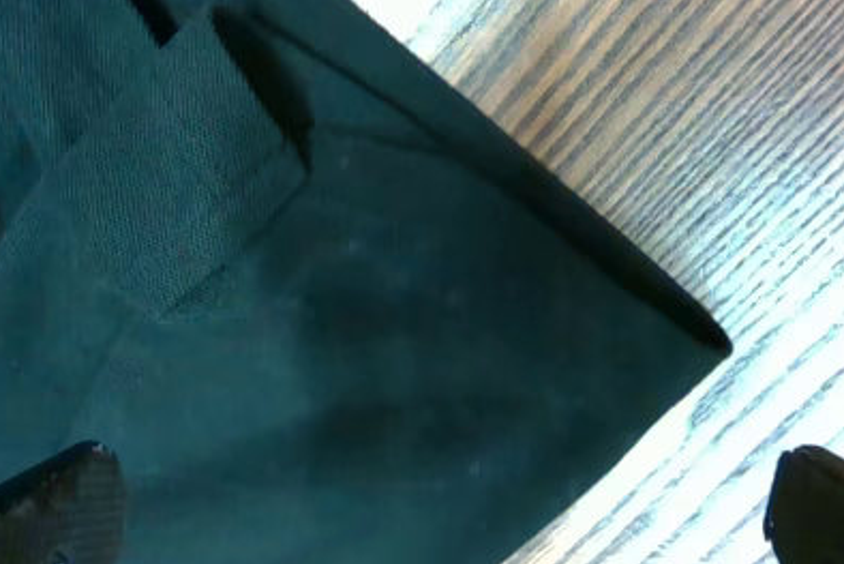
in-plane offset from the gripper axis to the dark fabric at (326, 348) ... Left: 2.9 cm / down: 2.6 cm.
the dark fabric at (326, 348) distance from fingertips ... 8.0 cm.
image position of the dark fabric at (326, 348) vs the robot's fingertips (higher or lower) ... Higher.
